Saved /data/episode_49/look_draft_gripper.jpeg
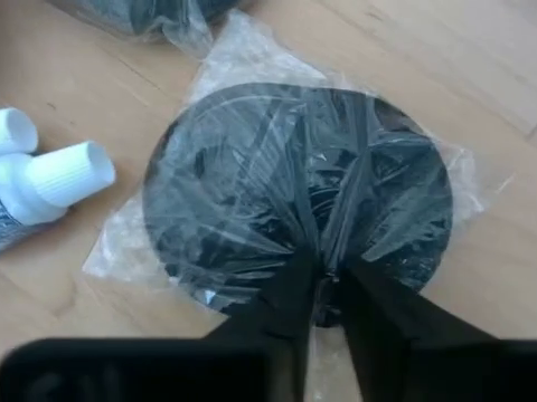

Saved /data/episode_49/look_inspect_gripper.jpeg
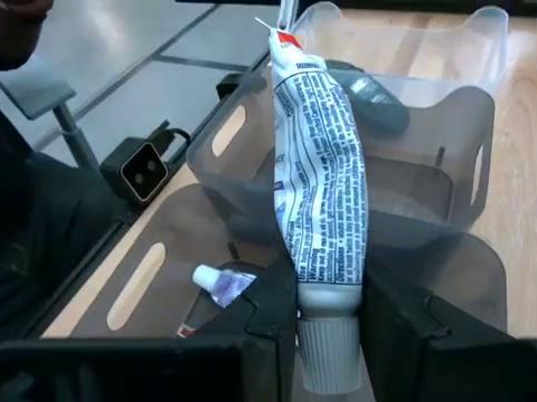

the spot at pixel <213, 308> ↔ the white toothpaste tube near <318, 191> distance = 20.1 centimeters
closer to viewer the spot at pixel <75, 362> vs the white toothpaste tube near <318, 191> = the spot at pixel <75, 362>
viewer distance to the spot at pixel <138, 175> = 33.9 centimeters
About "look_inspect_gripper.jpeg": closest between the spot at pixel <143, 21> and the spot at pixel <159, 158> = the spot at pixel <159, 158>
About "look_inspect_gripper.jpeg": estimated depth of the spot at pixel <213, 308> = 27.1 centimeters
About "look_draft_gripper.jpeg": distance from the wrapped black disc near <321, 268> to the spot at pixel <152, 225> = 4.8 centimeters
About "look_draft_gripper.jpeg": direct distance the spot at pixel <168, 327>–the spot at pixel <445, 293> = 8.0 centimeters
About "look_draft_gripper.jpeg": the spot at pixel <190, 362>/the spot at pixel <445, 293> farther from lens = the spot at pixel <445, 293>
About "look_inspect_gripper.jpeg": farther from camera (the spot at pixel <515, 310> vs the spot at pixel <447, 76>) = the spot at pixel <447, 76>
